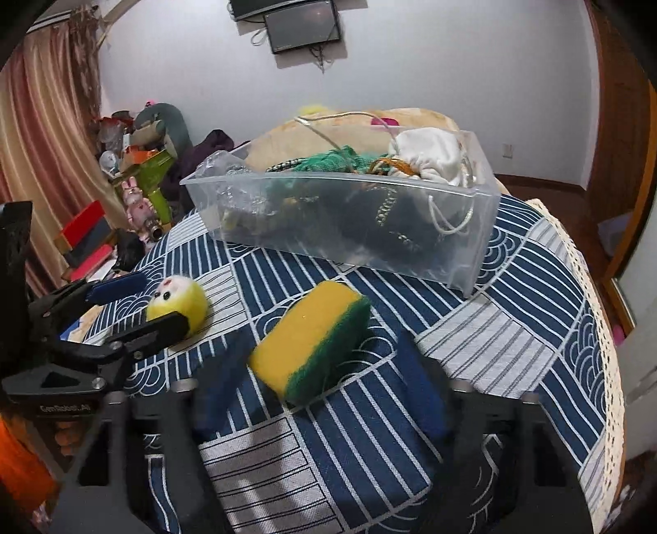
Prompt: Find a patterned tablecloth and give the pixel.
Response: (514, 329)

Prompt: Point to the sponge, then give the depth in metres.
Response: (310, 339), 0.112 metres

